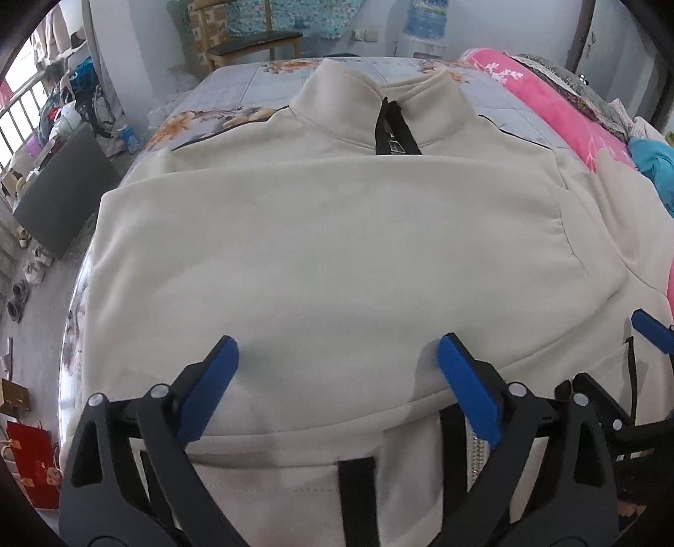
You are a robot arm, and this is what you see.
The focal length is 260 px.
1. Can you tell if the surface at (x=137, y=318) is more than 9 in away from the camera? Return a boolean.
False
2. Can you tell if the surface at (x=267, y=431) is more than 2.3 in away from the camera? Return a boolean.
True
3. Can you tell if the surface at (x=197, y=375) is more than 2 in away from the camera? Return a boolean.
True
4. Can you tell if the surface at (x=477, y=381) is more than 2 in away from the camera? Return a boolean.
True
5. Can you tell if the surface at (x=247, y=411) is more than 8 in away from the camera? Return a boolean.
False
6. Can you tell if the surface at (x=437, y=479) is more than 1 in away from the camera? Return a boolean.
True
